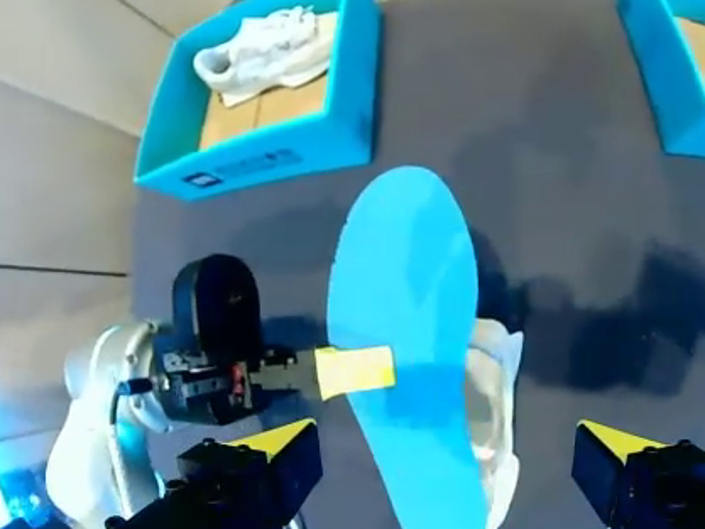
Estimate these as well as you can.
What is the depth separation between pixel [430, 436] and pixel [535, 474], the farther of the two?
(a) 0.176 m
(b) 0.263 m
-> a
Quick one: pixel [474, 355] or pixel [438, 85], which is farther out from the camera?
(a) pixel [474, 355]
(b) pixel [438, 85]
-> b
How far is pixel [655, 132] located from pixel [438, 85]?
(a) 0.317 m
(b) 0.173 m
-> a
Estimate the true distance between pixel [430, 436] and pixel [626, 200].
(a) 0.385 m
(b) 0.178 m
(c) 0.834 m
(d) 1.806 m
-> a
